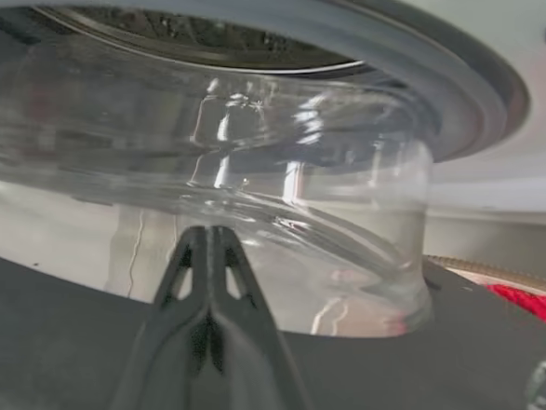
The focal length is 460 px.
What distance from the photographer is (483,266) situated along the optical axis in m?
0.504

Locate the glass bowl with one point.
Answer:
(168, 191)

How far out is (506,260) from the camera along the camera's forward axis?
517 millimetres

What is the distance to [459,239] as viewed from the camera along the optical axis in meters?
0.523

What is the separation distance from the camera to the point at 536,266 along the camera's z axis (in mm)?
513
